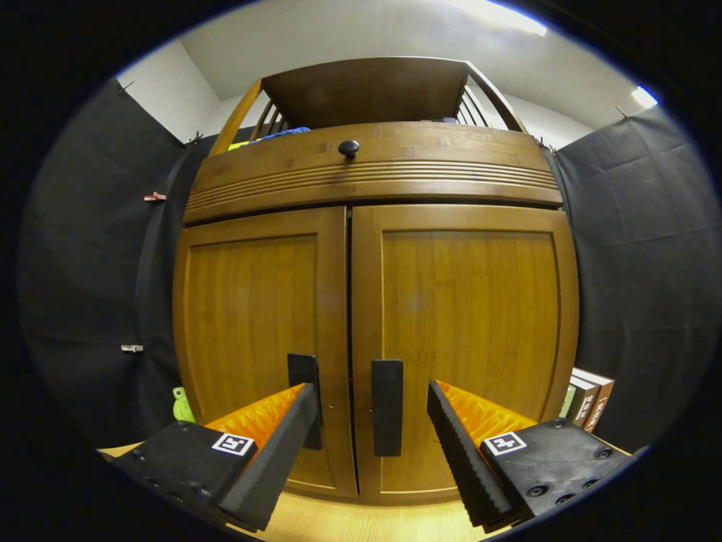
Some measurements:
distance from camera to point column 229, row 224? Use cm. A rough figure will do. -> 29 cm
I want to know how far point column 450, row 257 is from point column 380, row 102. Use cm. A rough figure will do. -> 70 cm
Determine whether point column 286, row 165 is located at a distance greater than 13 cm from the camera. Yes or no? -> yes
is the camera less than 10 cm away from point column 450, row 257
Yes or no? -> no
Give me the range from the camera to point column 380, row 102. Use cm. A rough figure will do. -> 60 cm
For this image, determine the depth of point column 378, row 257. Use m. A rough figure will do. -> 0.26 m
